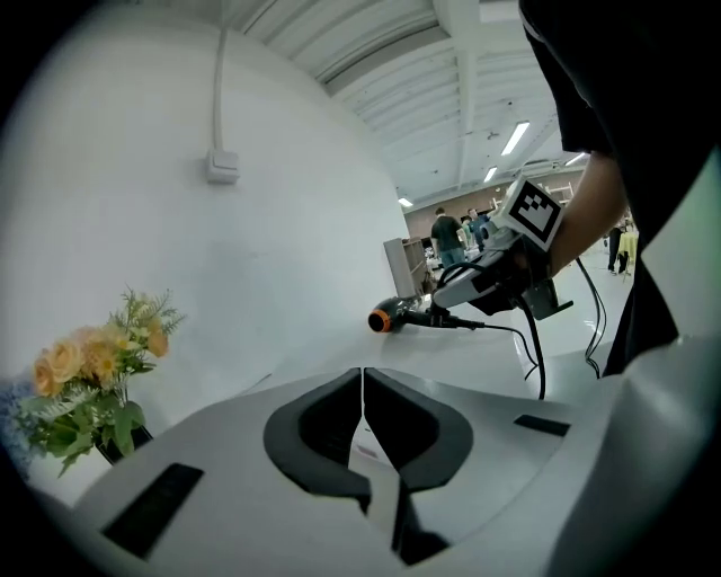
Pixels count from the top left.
distance to the spot at column 287, row 320 minus distance to the spot at column 510, row 366: 28 centimetres
which farther the spot at column 384, row 230 vs the spot at column 392, row 187: the spot at column 392, row 187
which farther the spot at column 445, row 303 vs the spot at column 441, row 195: the spot at column 441, row 195
sensor-to-spot at column 349, row 263 distance: 85 centimetres
